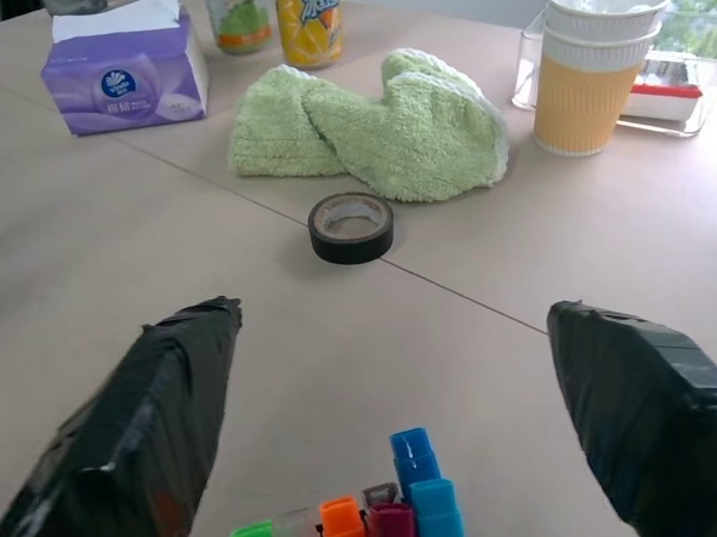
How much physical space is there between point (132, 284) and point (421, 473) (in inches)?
8.52

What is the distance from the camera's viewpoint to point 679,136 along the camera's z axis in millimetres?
353

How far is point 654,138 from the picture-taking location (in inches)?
13.95

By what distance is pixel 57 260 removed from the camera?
0.298 m

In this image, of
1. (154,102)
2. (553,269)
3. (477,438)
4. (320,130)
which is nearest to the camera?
(477,438)

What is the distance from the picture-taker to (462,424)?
204 millimetres

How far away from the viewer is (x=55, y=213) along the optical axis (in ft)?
1.098

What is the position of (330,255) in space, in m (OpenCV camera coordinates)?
(-0.016, -0.008, 0.280)

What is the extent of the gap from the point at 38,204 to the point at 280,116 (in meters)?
0.192

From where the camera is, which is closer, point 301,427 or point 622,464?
point 622,464

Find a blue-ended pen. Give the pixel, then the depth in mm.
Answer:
[428, 495], 128 mm

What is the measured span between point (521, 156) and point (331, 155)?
0.136m

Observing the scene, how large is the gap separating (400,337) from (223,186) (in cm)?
18.5

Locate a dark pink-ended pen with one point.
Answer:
(388, 529)

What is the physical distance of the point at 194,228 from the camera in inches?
12.35

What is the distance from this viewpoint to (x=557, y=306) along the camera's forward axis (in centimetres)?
10.0

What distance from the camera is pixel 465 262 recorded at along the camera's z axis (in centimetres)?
27.6

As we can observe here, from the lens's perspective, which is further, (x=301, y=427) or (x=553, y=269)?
(x=553, y=269)

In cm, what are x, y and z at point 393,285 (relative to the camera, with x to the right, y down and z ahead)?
(2.0, 1.0, 26.7)
